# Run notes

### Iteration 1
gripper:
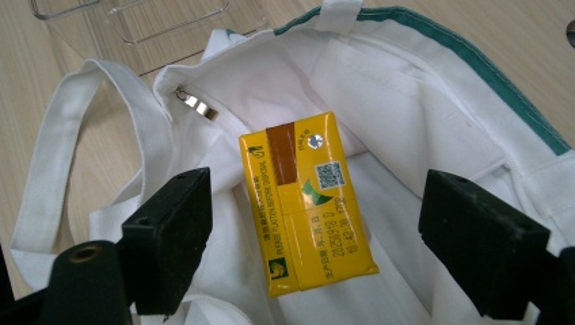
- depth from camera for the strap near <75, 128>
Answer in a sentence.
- It's 234 millimetres away.
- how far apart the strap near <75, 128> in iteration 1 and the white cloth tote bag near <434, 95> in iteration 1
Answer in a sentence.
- It's about 269 millimetres.
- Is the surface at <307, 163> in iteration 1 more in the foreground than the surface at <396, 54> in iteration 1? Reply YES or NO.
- YES

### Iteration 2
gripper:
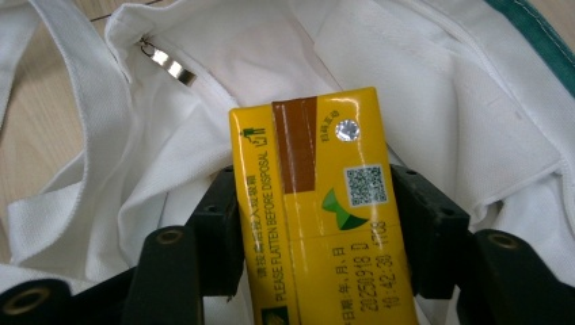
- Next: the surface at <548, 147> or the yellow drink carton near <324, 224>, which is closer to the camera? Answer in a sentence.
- The yellow drink carton near <324, 224> is closer to the camera.
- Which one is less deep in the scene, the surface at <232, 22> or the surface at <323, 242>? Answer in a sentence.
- The closer one is the surface at <323, 242>.
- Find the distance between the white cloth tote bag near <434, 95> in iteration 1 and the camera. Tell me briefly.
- 187 millimetres from the camera.
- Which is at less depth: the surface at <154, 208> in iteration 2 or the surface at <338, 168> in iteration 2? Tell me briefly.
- The surface at <338, 168> in iteration 2, I think.
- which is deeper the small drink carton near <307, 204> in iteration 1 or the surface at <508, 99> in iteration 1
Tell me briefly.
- The surface at <508, 99> in iteration 1, I'd say.
